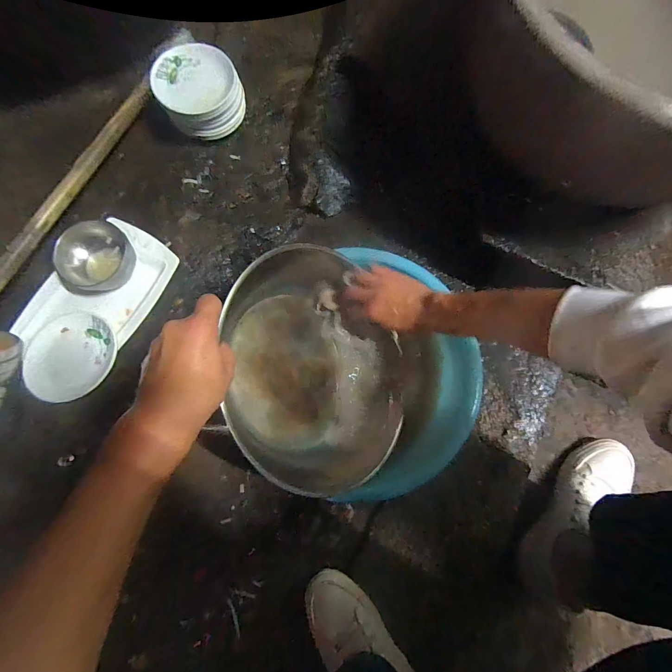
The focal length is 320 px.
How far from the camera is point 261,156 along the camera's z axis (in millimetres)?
682

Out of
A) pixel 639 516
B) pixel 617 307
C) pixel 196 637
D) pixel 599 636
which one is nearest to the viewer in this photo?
pixel 617 307

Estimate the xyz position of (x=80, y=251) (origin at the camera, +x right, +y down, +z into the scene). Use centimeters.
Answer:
(-43.6, -14.4, 55.3)

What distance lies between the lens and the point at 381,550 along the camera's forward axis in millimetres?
532

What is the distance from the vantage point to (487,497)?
0.547 meters

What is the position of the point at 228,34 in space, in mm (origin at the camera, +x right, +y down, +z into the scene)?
(-225, -633, 681)

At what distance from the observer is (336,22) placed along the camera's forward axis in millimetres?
656

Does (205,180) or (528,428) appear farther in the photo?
(205,180)

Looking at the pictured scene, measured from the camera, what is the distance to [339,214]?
27.28 inches

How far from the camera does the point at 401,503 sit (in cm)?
54.8

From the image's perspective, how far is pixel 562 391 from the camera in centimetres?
60.4

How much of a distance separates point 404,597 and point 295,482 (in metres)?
0.252

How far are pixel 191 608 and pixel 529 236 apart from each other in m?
0.807

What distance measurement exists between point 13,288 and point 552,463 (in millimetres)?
1001

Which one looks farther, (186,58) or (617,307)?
(186,58)

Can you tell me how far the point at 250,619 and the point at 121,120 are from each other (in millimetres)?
914

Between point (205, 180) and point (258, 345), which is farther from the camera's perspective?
point (205, 180)

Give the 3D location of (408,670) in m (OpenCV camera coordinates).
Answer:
(0.099, 0.461, 0.446)

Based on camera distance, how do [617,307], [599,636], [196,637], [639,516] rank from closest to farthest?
[617,307]
[639,516]
[196,637]
[599,636]

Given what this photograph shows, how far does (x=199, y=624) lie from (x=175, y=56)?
0.952m

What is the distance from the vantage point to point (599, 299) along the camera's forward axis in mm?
287

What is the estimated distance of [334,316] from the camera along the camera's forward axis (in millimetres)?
582

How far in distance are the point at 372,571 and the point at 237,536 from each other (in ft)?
0.762
